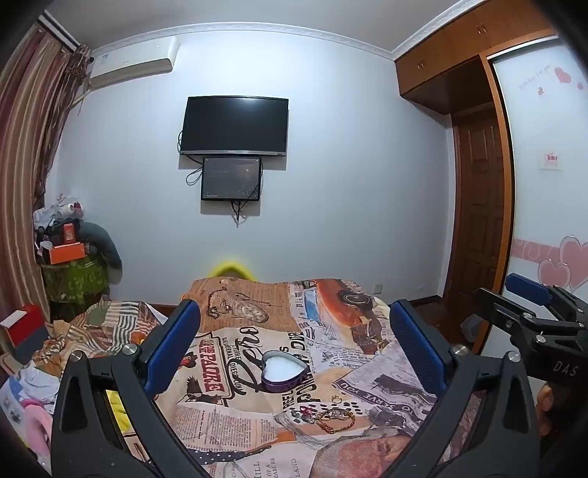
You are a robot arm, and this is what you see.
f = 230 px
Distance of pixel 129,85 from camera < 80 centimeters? No
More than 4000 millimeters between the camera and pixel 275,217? No
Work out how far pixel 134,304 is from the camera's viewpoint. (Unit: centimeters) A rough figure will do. 88 centimeters
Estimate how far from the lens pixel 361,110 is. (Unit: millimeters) 1624 millimeters
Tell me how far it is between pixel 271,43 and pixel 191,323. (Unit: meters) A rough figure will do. 2.10 meters
